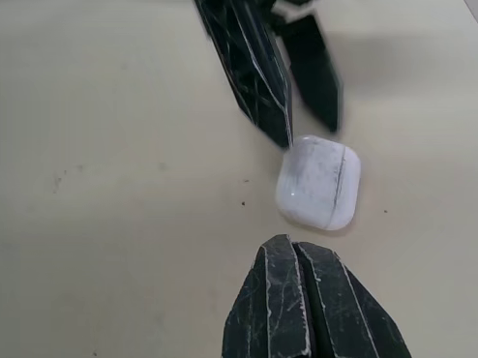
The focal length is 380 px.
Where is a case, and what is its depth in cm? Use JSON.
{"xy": [319, 183], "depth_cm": 21.1}
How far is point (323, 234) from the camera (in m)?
0.200
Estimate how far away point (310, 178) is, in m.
0.211
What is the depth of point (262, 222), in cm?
19.8
